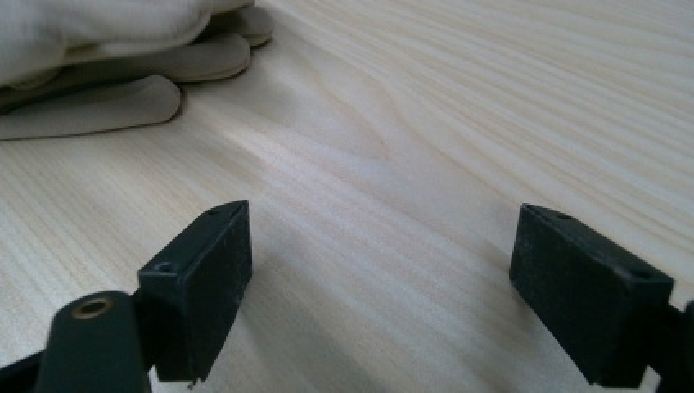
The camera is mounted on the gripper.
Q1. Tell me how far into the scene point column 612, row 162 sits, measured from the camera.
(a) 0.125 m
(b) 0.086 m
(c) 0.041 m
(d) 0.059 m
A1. (a) 0.125 m

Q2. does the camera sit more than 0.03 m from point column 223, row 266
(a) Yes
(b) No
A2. (a) Yes

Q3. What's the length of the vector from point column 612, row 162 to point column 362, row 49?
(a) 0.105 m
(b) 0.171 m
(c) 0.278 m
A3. (a) 0.105 m

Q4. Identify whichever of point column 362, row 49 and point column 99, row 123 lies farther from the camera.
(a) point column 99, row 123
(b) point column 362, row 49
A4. (b) point column 362, row 49

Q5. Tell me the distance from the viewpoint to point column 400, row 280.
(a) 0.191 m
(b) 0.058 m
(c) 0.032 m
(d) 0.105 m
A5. (d) 0.105 m

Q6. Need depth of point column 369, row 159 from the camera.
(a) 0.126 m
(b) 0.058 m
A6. (a) 0.126 m

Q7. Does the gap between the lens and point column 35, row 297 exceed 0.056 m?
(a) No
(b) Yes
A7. (b) Yes

